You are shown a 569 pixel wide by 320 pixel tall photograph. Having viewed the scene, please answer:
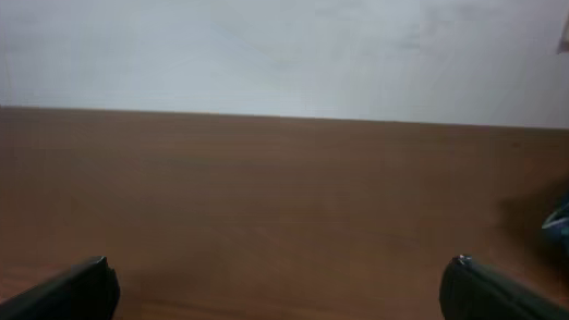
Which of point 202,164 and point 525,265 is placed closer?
point 525,265

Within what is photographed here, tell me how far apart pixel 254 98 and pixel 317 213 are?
296mm

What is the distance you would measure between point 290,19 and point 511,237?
1.356ft

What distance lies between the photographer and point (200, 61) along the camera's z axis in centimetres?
59.9

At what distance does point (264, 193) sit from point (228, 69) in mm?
270

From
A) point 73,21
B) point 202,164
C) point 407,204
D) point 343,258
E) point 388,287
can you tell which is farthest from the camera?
point 73,21

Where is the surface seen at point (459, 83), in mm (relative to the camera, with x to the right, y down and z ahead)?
(278, -123, 562)

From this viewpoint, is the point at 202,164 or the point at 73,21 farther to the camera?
the point at 73,21

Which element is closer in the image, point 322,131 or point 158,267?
point 158,267

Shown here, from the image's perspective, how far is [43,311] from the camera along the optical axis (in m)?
0.068

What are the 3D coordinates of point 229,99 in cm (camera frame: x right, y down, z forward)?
(-9.9, -10.9, 62.8)

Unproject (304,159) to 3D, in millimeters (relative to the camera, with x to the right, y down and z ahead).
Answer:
(28, -1, 499)

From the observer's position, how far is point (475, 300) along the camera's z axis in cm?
8.1

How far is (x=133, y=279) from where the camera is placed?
315 mm

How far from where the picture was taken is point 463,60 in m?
0.544

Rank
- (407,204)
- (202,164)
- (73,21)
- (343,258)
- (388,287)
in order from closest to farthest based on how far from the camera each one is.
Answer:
(388,287) < (343,258) < (407,204) < (202,164) < (73,21)

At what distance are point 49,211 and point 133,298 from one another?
0.602 ft

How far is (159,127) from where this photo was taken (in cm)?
59.5

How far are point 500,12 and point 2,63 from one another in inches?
34.08

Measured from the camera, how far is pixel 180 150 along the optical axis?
20.65 inches

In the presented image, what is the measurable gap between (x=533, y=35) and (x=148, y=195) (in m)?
0.581

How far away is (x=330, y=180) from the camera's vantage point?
0.451m

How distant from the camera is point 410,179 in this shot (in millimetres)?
453
